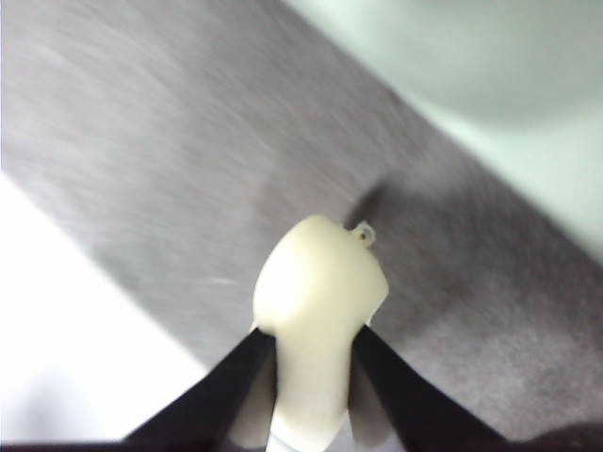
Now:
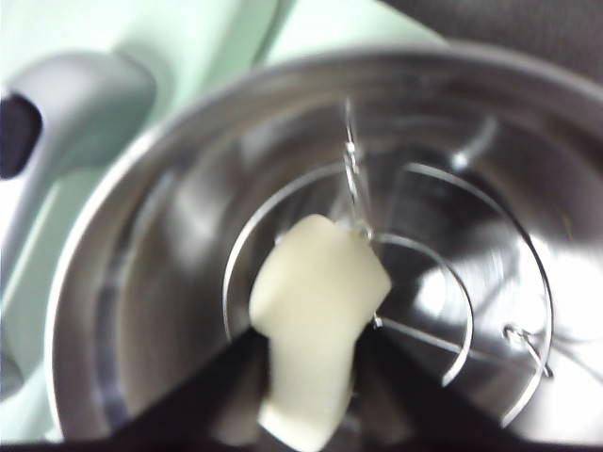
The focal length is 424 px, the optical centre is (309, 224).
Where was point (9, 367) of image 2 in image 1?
out of view
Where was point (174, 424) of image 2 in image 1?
on the gripper
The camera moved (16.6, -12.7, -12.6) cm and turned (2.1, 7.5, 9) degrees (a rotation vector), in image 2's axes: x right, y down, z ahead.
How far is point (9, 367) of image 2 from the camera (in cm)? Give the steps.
In image 1: out of view, so can't triangulate
Depth by eye ≈ 16.2 cm
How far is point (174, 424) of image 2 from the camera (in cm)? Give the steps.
In image 1: it moves with the camera, so can't triangulate
Depth by eye ≈ 7.1 cm
